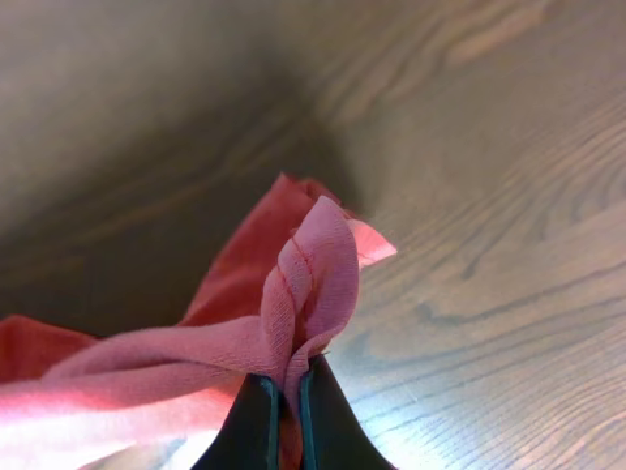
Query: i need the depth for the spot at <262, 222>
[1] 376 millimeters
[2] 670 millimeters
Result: [1]
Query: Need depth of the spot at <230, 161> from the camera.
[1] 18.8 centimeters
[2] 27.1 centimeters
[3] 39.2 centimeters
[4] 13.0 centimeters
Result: [3]
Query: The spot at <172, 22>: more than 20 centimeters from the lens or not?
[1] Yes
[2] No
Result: [1]
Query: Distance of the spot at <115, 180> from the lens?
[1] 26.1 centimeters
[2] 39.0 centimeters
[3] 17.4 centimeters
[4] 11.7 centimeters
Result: [2]
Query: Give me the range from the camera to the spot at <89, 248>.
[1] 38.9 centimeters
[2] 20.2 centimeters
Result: [1]
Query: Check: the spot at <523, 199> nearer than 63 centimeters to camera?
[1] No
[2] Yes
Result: [2]
